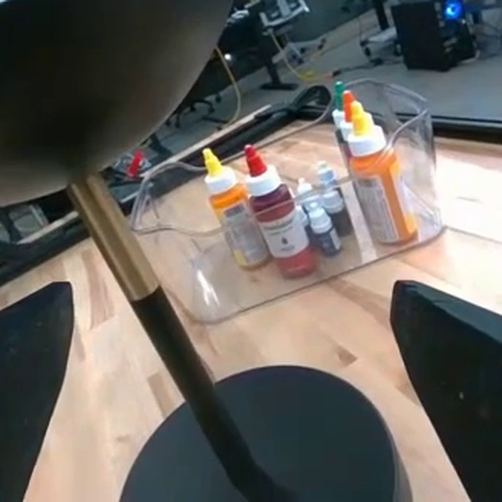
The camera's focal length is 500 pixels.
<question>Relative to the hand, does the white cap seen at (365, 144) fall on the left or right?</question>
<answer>Right</answer>
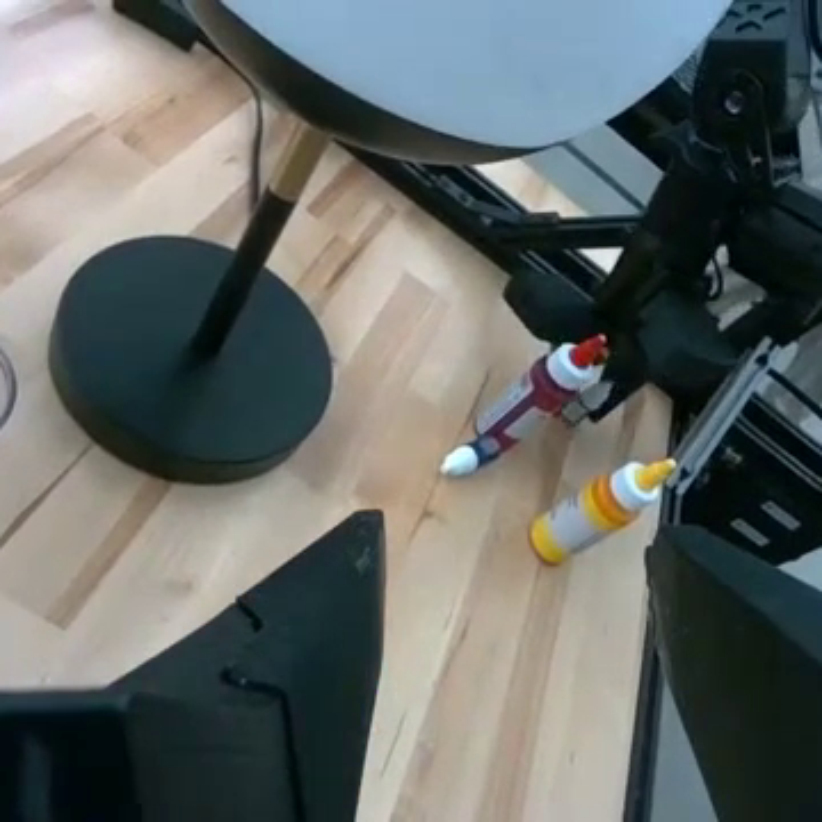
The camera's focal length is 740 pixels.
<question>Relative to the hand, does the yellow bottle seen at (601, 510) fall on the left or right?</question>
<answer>Right</answer>
